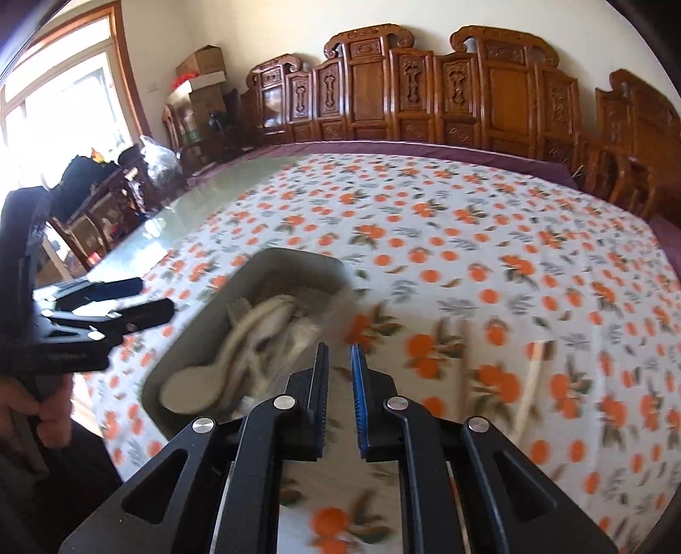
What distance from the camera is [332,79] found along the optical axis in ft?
3.705

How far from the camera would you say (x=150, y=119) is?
4.440 feet

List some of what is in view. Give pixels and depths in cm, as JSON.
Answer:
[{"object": "chopsticks", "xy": [531, 384], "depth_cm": 16.6}, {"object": "tray", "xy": [273, 264], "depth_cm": 28.4}]

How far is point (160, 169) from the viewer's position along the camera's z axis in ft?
4.617

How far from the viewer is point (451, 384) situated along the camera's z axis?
18.8 centimetres

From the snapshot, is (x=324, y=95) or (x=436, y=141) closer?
(x=436, y=141)

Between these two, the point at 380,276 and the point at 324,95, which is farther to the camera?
the point at 324,95

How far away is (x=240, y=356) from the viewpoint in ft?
0.742

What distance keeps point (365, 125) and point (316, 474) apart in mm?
1438

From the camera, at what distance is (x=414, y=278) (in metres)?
0.281

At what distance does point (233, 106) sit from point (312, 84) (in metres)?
0.791

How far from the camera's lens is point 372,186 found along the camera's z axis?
47.7 cm

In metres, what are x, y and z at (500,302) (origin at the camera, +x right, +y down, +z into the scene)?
(0.166, 0.015, 0.234)

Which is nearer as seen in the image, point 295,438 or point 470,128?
point 295,438

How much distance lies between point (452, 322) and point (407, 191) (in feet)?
0.950

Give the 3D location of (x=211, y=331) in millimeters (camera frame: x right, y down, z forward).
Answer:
(-127, 44, 238)

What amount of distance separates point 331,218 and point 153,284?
333mm

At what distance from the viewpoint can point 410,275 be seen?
11.20 inches
